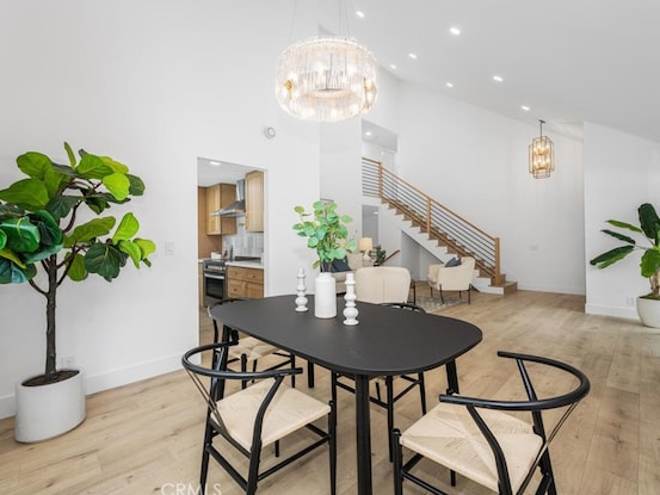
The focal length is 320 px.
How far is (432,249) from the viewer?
8.09 metres

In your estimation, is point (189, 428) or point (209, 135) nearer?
point (189, 428)

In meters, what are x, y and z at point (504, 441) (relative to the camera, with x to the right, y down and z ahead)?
(0.65, 0.72, 1.19)

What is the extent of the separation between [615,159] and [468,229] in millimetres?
3680

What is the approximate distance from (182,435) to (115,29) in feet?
10.9

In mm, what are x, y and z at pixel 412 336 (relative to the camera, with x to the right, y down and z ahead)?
(391, 422, 1515)

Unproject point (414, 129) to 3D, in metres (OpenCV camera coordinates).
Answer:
(2.46, -3.42, 9.26)

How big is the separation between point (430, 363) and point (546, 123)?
7.28 metres

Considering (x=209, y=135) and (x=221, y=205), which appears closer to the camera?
(x=209, y=135)

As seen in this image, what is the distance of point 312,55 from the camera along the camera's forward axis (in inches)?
94.5

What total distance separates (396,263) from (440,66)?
513cm

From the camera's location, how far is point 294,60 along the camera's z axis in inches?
97.8

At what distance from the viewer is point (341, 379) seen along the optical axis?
2.86 m

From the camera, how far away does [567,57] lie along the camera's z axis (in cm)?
316

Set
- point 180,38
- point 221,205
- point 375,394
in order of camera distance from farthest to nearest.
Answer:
point 221,205, point 180,38, point 375,394

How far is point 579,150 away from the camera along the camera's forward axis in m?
6.81

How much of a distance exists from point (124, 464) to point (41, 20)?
3.16 metres

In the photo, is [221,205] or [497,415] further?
[221,205]

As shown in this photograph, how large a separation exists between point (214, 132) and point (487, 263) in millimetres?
6849

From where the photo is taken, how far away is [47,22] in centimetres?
249

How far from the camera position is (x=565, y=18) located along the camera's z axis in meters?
2.62

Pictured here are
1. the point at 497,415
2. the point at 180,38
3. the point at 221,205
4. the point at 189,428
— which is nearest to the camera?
the point at 497,415

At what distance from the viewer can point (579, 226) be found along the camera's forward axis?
6.86 m
